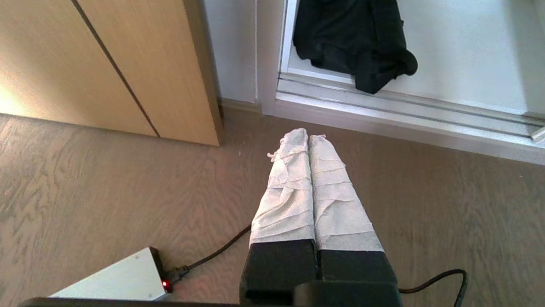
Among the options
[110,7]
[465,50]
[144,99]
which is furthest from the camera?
[465,50]

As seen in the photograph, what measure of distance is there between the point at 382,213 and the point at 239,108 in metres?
0.453

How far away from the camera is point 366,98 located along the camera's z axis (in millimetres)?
794

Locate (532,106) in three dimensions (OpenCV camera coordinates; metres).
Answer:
(0.711, -0.128, 0.794)

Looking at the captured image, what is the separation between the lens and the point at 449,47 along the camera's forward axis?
87.1 cm

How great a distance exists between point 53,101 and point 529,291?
46.32 inches

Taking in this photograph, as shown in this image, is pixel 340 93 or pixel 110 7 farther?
pixel 340 93

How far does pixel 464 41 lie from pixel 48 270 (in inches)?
49.17

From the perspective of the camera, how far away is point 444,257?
0.696m

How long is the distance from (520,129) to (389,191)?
40.0 cm

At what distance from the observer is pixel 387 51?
0.745 metres

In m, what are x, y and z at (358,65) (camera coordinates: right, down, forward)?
(0.216, -0.221, 0.740)

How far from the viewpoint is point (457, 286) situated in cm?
66.8

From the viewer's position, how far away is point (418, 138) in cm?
81.7

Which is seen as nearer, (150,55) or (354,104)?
(150,55)

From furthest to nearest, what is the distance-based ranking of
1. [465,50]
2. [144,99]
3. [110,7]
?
[465,50], [144,99], [110,7]

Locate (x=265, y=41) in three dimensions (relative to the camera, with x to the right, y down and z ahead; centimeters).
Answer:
(-1.4, -22.3, 59.1)

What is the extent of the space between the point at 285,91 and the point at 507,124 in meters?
0.605

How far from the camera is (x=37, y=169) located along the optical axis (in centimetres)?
74.3

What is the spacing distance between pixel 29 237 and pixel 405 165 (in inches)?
36.69

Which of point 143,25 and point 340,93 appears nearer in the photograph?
point 143,25

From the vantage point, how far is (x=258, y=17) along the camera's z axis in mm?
537

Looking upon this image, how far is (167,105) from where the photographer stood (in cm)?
62.1
